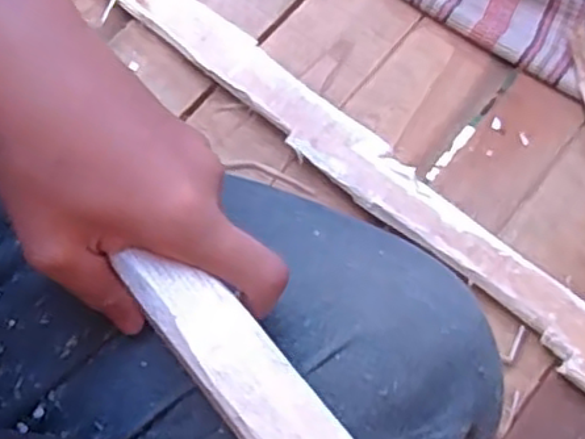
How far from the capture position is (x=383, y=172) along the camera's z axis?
0.589m

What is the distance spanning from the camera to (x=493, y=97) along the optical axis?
0.638 m

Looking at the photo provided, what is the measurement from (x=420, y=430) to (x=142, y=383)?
11.3 centimetres

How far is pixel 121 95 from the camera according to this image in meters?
0.303

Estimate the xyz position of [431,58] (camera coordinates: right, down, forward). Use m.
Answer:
(0.112, -0.131, 0.653)

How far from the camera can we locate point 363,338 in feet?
1.067

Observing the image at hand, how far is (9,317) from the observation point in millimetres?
360

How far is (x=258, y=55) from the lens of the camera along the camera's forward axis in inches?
24.59

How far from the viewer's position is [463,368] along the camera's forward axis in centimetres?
32.8

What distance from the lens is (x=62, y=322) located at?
1.151 feet

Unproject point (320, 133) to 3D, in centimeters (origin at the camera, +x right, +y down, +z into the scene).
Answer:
(2.0, -6.5, 59.9)

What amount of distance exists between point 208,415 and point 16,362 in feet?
0.303

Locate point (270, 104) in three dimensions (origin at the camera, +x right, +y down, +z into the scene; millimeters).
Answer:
(-17, -87, 605)

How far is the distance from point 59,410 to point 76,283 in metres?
0.072

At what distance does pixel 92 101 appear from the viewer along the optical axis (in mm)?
292

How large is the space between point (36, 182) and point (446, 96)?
42.3cm
